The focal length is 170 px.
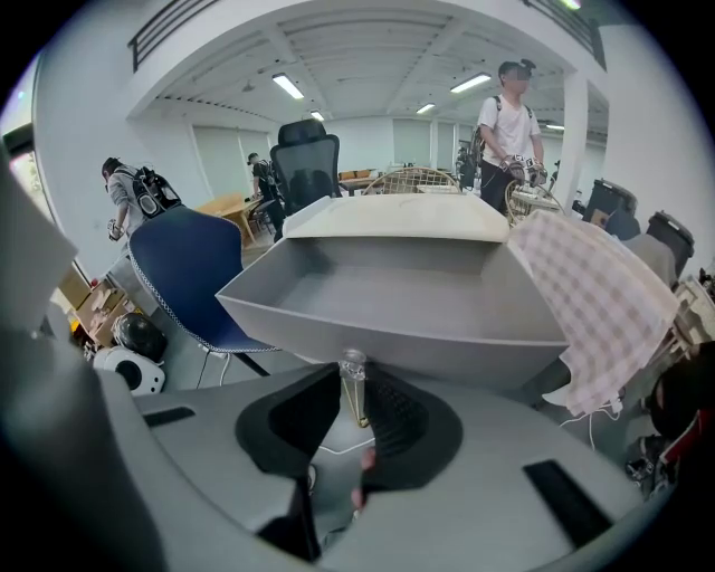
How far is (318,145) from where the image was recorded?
1.021m

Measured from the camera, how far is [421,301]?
15.7 cm

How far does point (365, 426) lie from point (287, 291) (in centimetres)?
69.0

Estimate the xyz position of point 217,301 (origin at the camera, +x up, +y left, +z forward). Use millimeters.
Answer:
(-59, 483, 491)

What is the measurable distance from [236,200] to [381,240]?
397.9cm

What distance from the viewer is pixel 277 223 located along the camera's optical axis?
3.747 ft

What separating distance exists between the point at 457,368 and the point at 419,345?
3.1 cm

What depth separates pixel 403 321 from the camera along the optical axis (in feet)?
0.475

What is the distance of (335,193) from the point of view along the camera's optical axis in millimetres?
1193

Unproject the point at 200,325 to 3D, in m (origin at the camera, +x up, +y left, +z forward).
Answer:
(-0.126, 0.468, 0.395)

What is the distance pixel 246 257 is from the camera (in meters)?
2.268

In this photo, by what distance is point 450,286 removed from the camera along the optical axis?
0.168 m

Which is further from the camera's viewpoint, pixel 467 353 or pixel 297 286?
pixel 297 286

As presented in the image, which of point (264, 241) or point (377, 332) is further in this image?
point (264, 241)

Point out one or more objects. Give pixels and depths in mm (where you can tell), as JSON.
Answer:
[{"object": "clear knob", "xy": [353, 365]}, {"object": "drawer", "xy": [391, 296], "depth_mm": 173}]

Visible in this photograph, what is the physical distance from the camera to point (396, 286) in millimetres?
183

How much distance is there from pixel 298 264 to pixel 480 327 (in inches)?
8.56

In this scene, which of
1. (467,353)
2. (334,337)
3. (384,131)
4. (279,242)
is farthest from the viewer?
(384,131)
